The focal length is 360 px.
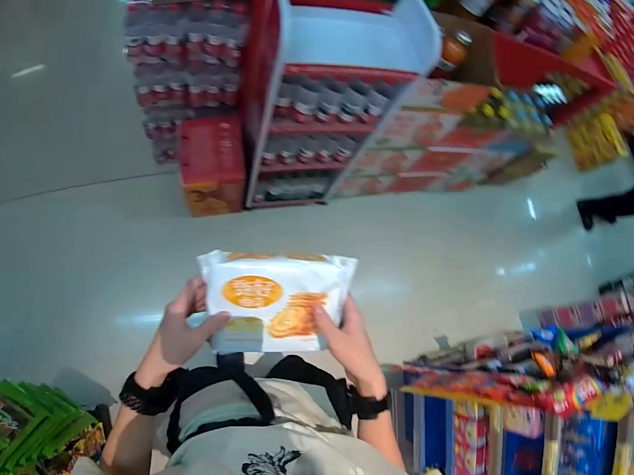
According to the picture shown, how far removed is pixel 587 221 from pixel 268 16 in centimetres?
302.9

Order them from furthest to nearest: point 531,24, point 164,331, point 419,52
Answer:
1. point 531,24
2. point 419,52
3. point 164,331

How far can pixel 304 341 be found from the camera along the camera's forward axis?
49.0 cm

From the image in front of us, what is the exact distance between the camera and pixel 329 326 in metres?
0.468

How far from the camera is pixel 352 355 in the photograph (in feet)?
1.485

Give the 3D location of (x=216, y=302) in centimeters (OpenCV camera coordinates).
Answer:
(-12.9, 8.3, 44.1)

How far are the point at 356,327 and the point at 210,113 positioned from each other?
3.400ft

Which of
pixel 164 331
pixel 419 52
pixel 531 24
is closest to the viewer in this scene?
pixel 164 331

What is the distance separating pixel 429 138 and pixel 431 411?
3.291ft

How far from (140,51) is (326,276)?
914 mm

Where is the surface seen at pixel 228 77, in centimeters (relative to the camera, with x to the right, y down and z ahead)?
(-28.1, -52.3, 105.2)

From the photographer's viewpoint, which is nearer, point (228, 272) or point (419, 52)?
point (228, 272)

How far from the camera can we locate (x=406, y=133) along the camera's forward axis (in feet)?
3.727

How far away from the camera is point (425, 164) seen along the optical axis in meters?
1.457

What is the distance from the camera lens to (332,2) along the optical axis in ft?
2.535

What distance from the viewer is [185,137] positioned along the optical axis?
3.929 feet

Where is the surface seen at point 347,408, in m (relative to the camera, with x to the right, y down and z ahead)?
(0.046, 0.245, 0.472)

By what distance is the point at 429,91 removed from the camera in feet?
2.808

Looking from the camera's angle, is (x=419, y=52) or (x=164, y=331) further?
(x=419, y=52)

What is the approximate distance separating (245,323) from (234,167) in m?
0.851

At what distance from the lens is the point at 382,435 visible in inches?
17.36

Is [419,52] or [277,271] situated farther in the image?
[419,52]

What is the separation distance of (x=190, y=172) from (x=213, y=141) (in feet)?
0.445
